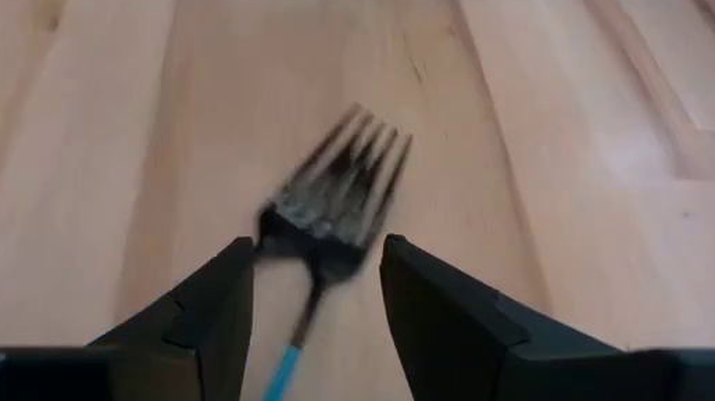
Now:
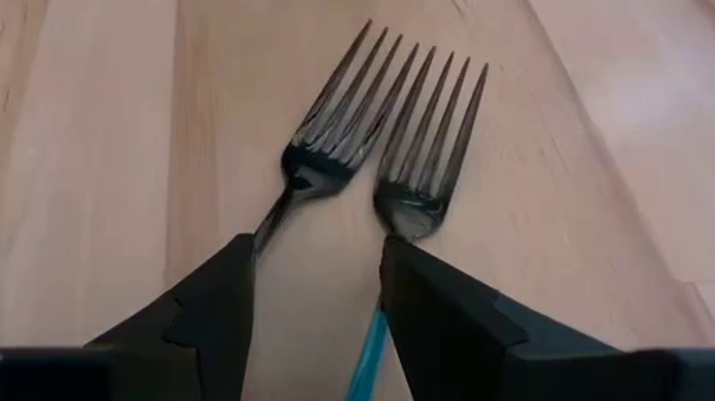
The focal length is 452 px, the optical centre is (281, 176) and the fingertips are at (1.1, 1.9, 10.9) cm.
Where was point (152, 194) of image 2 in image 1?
[117, 220]
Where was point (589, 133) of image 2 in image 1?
[513, 198]
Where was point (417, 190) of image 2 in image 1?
[347, 241]
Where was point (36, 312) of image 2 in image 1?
[4, 314]
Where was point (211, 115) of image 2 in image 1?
[181, 156]
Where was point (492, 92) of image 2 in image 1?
[425, 157]
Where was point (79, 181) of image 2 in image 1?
[56, 199]
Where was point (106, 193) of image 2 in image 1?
[77, 213]
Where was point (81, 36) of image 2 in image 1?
[77, 71]
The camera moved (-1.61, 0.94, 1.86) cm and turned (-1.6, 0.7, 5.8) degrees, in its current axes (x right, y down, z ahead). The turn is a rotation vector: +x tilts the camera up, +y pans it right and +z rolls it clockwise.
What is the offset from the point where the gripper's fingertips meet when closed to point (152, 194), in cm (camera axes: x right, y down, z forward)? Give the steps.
In image 1: (117, 220)
Lens distortion: small
Corrected for the turn = (117, 220) rotated by (1.6, -0.7, -5.8) degrees = (116, 224)
Shift in x = 116 - 152 = -36 px
Pixels from centre = 116 - 281 = -165 px
Depth = (focal length * move right - pixels from centre * move ahead) / shift = (452 * (-1.61) - (-165) * 1.86) / (-36) = (-727.72 - (-306.9)) / (-36) = -420.82 / (-36) = 11.7 cm
Right of the camera = (x - centre x) * depth / focal length = (152 - 281) * 11.7 / 452 = -3.3 cm
Down from the camera = (y - centre y) * depth / focal length = (194 - 176) * 11.7 / 452 = 0.5 cm
From the fingertips = (right, down, depth) - fingertips = (-3.3, 0.5, 11.7) - (1.1, 1.9, 10.9) = (-4.4, -1.4, 0.8) cm
Would the fingertips close on that exact spot? maybe
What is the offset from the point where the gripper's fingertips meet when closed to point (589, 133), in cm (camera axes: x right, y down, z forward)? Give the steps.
In image 1: (513, 198)
Lens distortion: small
Corrected for the turn = (513, 198) rotated by (1.6, -0.7, -5.8) degrees = (506, 162)
Shift in x = 506 - 589 = -83 px
Pixels from centre = 506 - 281 = 225 px
Depth = (focal length * move right - pixels from centre * move ahead) / shift = (452 * (-1.61) - 225 * 1.86) / (-83) = (-727.72 - 418.5) / (-83) = -1146.22 / (-83) = 13.8 cm
Right of the camera = (x - centre x) * depth / focal length = (589 - 281) * 13.8 / 452 = 9.4 cm
Down from the camera = (y - centre y) * depth / focal length = (133 - 176) * 13.8 / 452 = -1.3 cm
From the fingertips = (right, down, depth) - fingertips = (9.4, -1.3, 13.8) - (1.1, 1.9, 10.9) = (8.3, -3.2, 2.9) cm
Would the fingertips close on that exact spot? no
